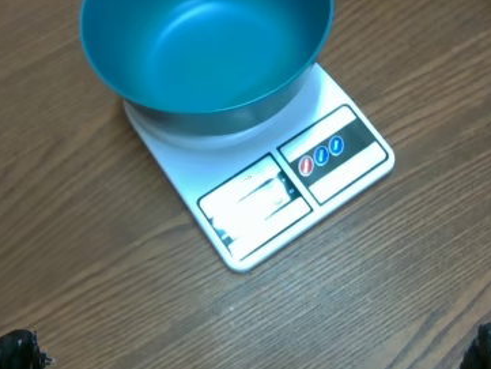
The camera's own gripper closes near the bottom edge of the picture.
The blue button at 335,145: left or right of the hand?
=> Right.
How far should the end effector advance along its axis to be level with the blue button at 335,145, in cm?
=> 25.1 cm.
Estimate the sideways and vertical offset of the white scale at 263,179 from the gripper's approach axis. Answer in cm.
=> 0.5 cm right, 5.9 cm down.
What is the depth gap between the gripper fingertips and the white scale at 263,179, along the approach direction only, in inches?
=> 9.1 in.
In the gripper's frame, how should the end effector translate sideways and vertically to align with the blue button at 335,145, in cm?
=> 6.0 cm right, 3.9 cm down.
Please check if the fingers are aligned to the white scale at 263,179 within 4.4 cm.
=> No.
